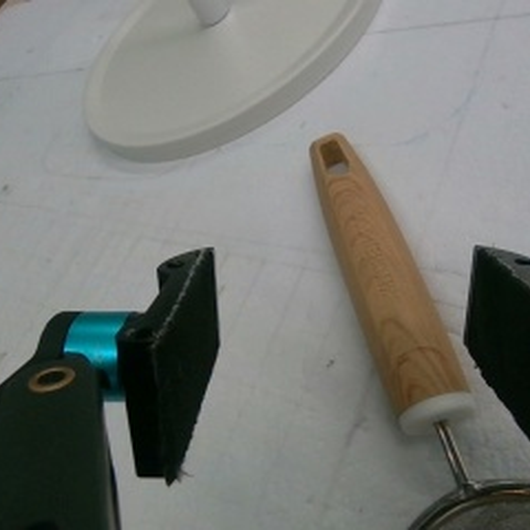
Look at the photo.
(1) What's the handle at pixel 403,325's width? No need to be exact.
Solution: 2 centimetres
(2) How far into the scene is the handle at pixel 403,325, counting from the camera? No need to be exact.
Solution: 14 centimetres
